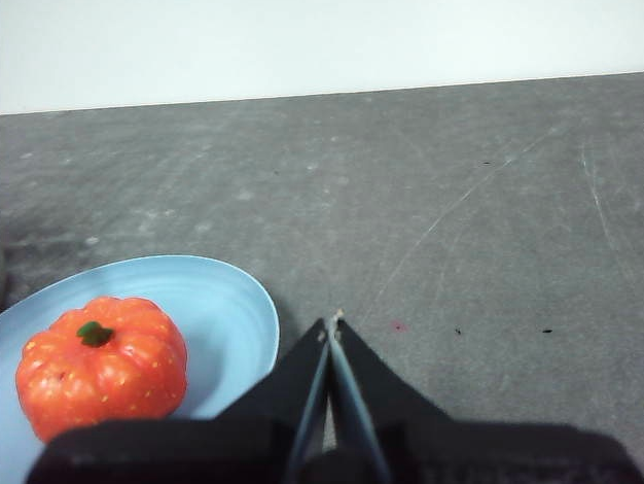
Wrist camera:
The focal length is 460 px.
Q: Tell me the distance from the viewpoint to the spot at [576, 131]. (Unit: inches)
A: ~20.2 in
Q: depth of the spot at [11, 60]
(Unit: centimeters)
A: ~77.5 cm
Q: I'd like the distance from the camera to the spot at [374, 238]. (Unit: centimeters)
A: ~38.3 cm
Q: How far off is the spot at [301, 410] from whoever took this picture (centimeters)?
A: ~8.1 cm
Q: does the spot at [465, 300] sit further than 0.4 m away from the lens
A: no
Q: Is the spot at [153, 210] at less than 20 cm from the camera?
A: no
